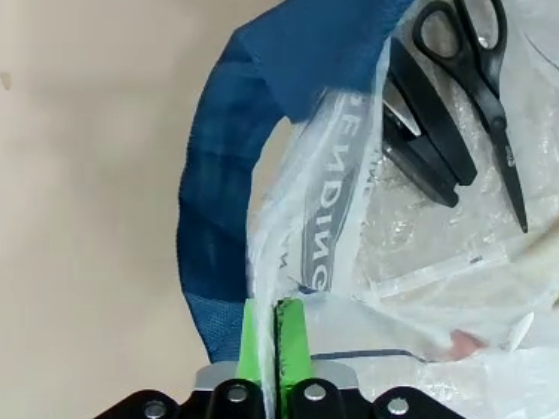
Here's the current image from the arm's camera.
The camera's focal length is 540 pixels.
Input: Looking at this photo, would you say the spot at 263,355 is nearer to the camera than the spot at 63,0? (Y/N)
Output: Y
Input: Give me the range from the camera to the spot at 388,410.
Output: 9.9 centimetres
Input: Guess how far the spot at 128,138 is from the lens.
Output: 33.0 centimetres
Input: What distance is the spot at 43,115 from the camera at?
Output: 31.7 centimetres
